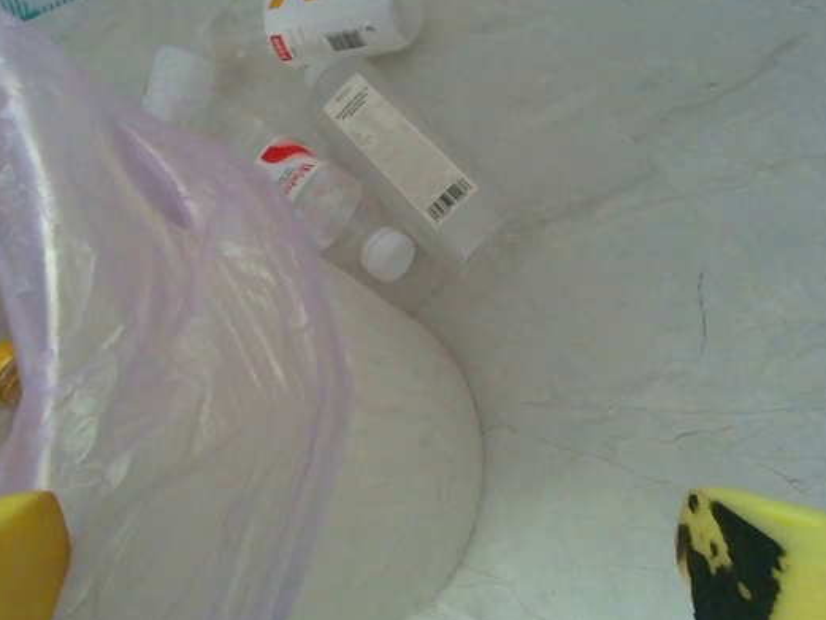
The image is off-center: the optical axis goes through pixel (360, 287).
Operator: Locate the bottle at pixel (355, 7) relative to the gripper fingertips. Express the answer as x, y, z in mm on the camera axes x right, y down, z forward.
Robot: (-4, -220, 317)
